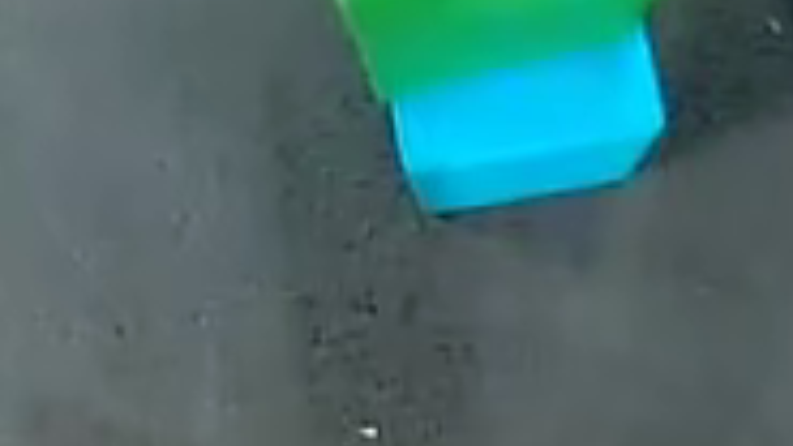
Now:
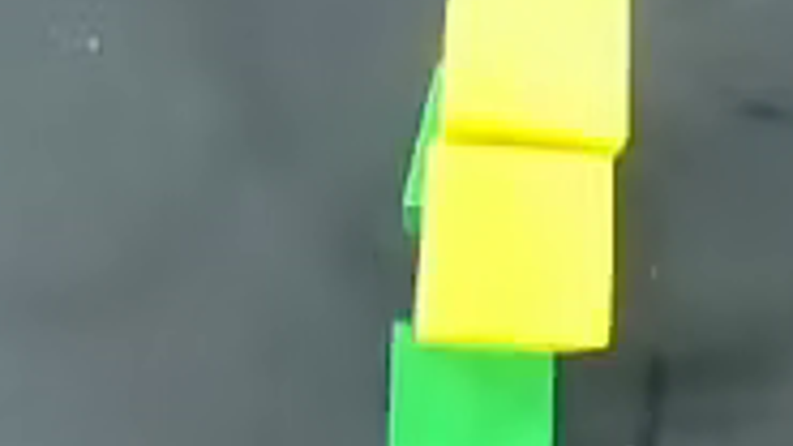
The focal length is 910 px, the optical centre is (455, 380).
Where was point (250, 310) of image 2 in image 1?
[126, 18]
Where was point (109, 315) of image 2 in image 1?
out of view
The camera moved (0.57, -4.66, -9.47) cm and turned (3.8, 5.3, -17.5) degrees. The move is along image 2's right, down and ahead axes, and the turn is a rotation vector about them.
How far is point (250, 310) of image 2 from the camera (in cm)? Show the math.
In image 1: (126, 18)
Lens distortion: too large to triangulate
Depth by eye ≈ 22.3 cm
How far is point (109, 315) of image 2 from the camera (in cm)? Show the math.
In image 1: out of view, so can't triangulate
Depth by eye ≈ 22.2 cm
